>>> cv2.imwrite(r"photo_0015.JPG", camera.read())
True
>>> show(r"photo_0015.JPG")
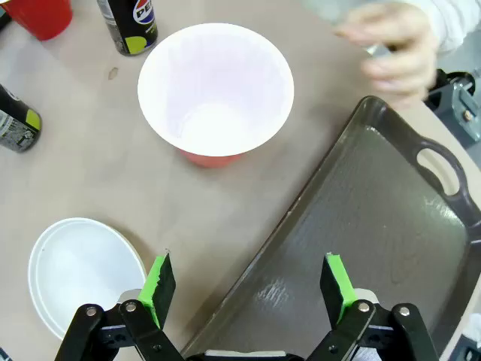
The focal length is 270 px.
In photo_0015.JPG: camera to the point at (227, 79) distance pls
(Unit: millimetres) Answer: 211 mm
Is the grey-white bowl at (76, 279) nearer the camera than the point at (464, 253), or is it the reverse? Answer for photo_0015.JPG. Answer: the grey-white bowl at (76, 279)
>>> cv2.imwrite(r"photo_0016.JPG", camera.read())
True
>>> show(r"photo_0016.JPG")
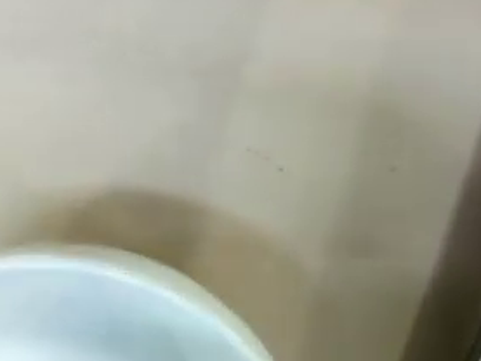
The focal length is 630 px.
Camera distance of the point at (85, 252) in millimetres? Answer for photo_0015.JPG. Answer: 227 mm
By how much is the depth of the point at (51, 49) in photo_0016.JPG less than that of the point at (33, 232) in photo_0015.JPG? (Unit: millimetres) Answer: 63 mm
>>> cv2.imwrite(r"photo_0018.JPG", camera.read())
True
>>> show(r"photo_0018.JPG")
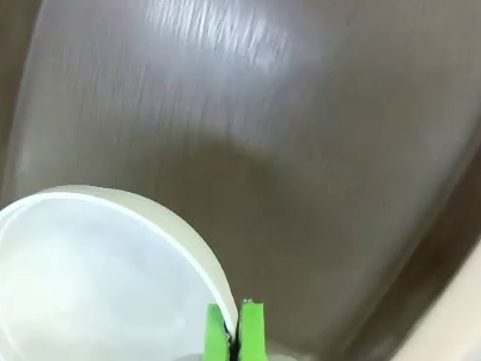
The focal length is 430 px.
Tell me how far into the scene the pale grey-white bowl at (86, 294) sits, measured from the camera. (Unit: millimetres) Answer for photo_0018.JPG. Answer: 165 mm
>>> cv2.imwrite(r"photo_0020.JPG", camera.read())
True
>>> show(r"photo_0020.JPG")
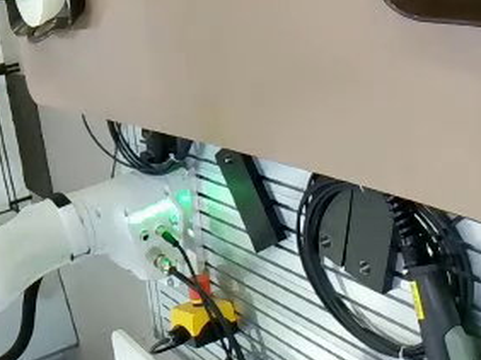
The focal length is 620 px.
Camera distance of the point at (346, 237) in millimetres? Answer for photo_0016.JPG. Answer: 167 mm
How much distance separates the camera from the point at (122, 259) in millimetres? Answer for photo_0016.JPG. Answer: 150 mm
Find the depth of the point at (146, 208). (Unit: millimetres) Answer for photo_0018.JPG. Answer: 134 mm
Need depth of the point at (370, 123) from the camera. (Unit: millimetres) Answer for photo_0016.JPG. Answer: 158 mm
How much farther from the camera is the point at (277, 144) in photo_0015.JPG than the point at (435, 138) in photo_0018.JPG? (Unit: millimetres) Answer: 58 mm
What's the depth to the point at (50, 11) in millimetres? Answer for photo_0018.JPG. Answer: 214 mm
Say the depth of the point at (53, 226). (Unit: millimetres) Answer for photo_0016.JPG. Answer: 173 mm
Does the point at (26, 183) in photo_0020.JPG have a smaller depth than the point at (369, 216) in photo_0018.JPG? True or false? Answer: false
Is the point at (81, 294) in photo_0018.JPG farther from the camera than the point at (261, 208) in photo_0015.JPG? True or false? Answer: false
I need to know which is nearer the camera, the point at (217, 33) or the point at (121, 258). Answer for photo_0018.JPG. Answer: the point at (121, 258)
